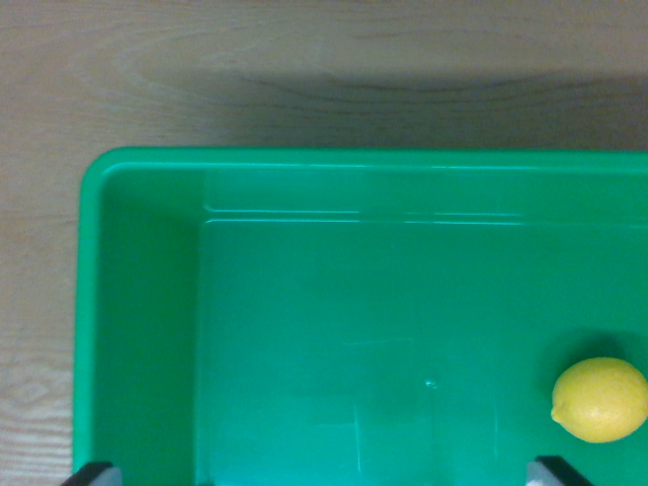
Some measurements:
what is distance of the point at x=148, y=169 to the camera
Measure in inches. 13 in.
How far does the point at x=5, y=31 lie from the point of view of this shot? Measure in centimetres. 47 cm.
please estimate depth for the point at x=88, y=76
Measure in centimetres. 47 cm.
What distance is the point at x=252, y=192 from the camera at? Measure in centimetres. 39 cm.
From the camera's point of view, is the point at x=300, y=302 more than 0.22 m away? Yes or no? Yes.
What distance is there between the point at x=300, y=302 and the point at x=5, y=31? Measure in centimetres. 30 cm.
